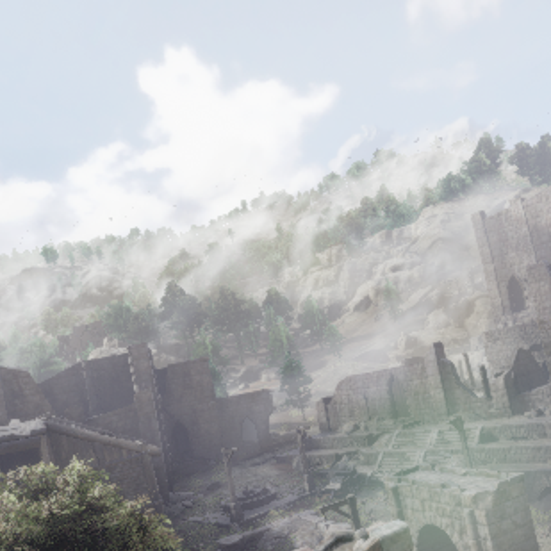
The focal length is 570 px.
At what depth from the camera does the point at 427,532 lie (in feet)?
71.1

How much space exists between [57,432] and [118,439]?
322 centimetres

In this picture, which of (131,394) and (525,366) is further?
(131,394)

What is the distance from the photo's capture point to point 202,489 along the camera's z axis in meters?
48.0

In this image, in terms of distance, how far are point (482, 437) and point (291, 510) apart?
1383 cm

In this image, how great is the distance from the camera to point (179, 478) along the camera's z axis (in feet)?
175

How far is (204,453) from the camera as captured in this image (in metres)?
57.7

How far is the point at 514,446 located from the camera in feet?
109

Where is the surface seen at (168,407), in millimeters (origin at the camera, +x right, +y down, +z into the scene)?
(-10503, 13612, 58255)

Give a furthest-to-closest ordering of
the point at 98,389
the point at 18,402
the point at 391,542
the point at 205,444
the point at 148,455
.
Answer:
the point at 205,444 > the point at 98,389 > the point at 18,402 > the point at 148,455 > the point at 391,542

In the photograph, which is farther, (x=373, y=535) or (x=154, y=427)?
(x=154, y=427)

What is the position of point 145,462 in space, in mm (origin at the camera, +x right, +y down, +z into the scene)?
(-7430, 11089, 33594)

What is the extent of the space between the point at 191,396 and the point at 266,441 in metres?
9.17

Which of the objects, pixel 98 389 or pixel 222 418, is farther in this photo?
pixel 222 418

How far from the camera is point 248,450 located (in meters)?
58.9

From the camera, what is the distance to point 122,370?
54.4 metres

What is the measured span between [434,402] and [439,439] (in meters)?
5.23

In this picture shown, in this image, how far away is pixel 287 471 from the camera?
48.1 meters

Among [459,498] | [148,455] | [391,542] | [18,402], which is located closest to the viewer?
[391,542]

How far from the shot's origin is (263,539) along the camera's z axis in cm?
3220

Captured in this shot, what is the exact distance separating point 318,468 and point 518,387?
1767cm

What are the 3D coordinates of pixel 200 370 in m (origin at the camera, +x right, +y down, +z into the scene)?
(-7.42, 10.03, 59.34)

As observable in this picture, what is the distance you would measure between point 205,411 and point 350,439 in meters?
17.5
